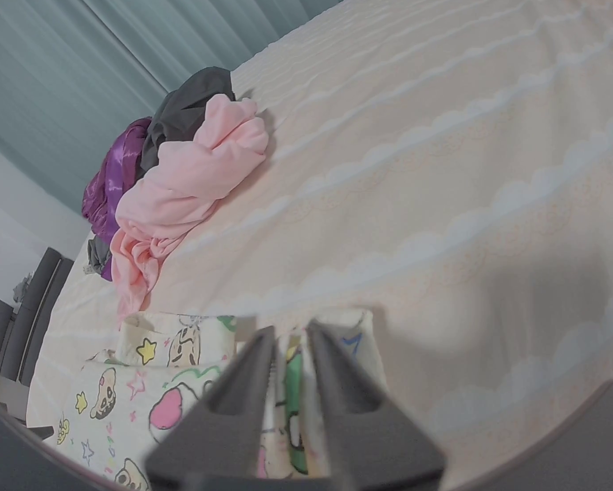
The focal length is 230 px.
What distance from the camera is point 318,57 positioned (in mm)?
343

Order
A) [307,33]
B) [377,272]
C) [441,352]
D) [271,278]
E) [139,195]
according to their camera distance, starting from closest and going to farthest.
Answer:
1. [441,352]
2. [377,272]
3. [271,278]
4. [139,195]
5. [307,33]

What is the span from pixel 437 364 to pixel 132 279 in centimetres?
27.0

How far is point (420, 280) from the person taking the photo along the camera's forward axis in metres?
0.107

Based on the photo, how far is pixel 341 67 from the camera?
264 mm

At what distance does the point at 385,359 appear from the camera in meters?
0.099

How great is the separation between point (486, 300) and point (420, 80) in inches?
7.80

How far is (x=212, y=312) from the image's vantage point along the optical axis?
16.4cm

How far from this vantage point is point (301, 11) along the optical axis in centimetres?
85.2

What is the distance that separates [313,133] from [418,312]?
185 mm

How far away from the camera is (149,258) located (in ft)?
0.771

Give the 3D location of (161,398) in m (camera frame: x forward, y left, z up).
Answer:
(0.103, 0.077, -0.088)

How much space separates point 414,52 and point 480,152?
0.605 ft

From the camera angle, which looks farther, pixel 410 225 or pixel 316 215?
pixel 316 215

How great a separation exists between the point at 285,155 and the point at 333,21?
0.625m

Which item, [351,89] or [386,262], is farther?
[351,89]

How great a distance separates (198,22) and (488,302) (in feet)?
5.047

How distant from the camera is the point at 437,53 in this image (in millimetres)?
177

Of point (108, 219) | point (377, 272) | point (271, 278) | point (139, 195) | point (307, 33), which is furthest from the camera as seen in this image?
point (307, 33)

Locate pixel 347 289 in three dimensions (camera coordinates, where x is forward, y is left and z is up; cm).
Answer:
(12.4, -2.2, -2.4)

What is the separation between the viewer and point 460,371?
0.266 feet

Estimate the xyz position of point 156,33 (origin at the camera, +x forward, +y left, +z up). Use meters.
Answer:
(0.771, 0.825, 1.143)

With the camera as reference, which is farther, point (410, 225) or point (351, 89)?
point (351, 89)
